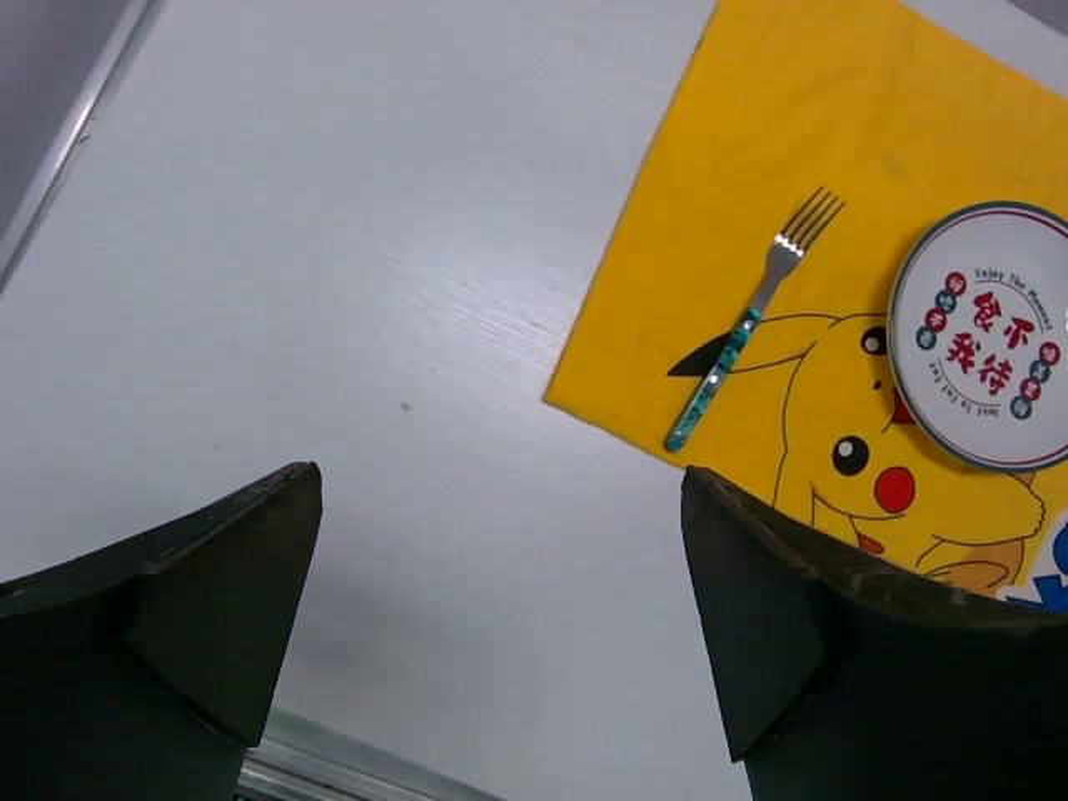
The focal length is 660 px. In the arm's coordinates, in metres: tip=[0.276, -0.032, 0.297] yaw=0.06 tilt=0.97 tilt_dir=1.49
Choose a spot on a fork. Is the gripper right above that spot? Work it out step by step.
Fork: at (810, 221)
Spot straight below the gripper: (430, 464)
Offset right in the picture ≈ 0.271 m
Offset up in the picture ≈ 0.175 m
Picture right, in the arm's axes = (cos(yaw), sin(yaw)) = (cos(0.06), sin(0.06)) = (0.998, 0.060)
Picture up, in the arm's axes = (-sin(yaw), cos(yaw)) = (-0.060, 0.998)
Move = offset right · picture right + offset up · picture up = 0.271 · (0.998, 0.060) + 0.175 · (-0.060, 0.998) = (0.260, 0.191) m
New position = tip + move = (0.276, -0.032) + (0.260, 0.191) = (0.536, 0.159) m
Distance to move = √(0.260² + 0.191²) = 0.323 m
Lined up (within 0.02 m)? 0.323 ≥ 0.02, so no
